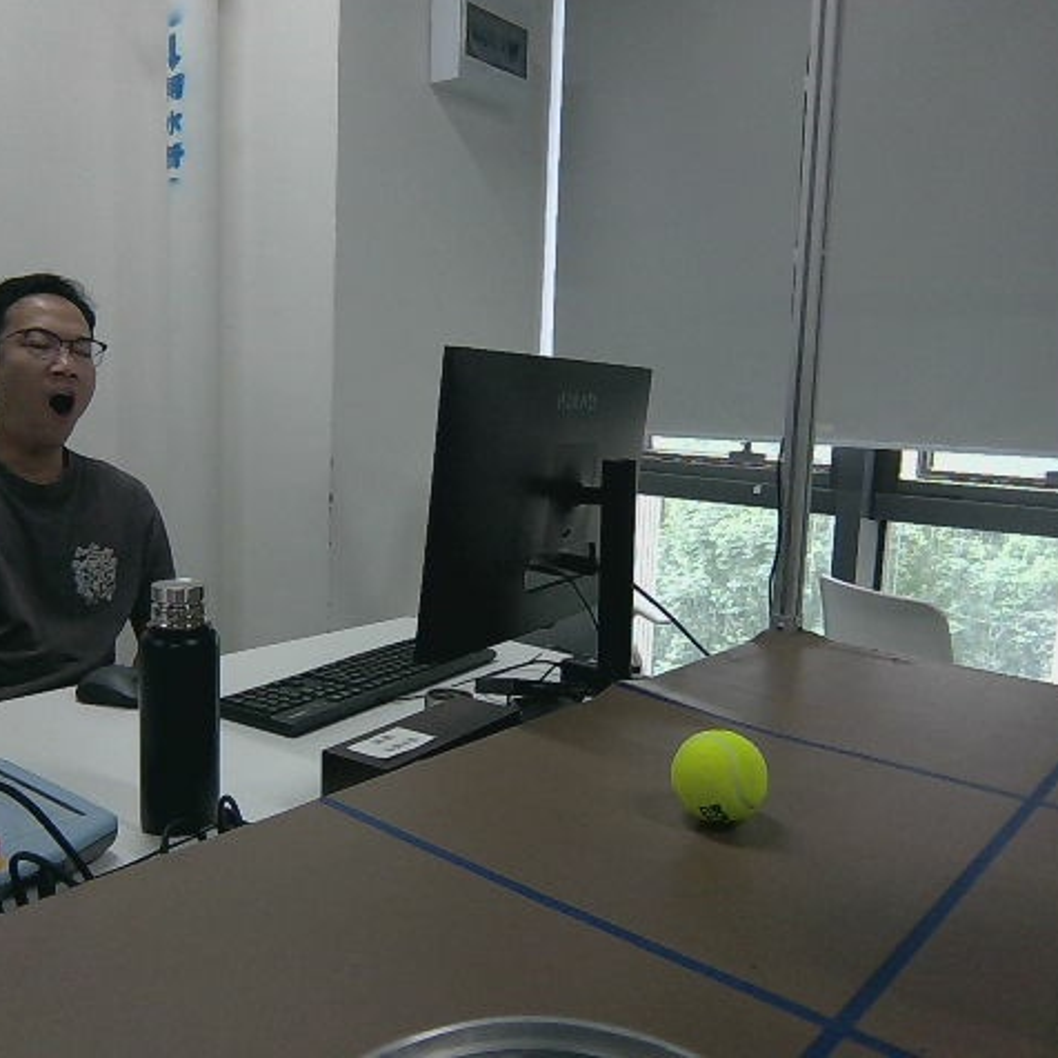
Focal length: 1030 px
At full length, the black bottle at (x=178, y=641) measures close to 9.0 in.
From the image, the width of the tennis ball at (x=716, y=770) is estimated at 2.7 in.
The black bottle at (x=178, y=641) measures 2.6 in across.
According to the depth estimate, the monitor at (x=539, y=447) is 45.1 in from the camera.
